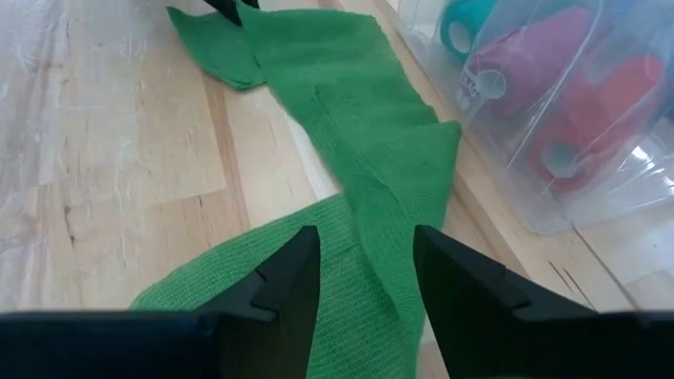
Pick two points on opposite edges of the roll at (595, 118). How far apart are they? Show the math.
Physical span ≈ 3.4 cm
Edges: (560, 95), (629, 140)
Apparent span = √((629 - 560)² + (140 - 95)²) = 82 px
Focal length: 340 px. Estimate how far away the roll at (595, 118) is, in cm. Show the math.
Distance = focal length × physical span / apparent span = 340 × 3.4 / 82 = 14.1 cm
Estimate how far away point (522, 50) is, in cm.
17.0
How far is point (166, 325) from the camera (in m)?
0.034
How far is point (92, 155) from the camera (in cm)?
19.8
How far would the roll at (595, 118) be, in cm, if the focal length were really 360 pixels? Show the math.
Distance = focal length × physical span / apparent span = 360 × 3.4 / 82 = 14.9 cm
